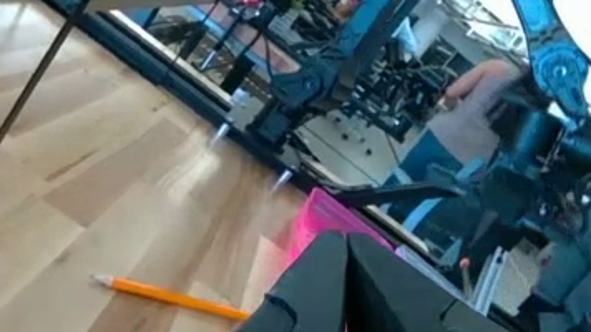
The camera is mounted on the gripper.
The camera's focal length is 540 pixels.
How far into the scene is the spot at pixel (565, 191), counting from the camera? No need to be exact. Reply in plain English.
Its depth is about 62 cm.
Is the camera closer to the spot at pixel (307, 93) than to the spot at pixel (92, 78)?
No
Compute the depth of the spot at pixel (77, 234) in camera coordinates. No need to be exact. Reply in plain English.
Close to 39 cm.
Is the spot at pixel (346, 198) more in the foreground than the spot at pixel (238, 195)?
No
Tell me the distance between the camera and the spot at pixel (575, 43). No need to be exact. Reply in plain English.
It's roughly 62 cm from the lens.
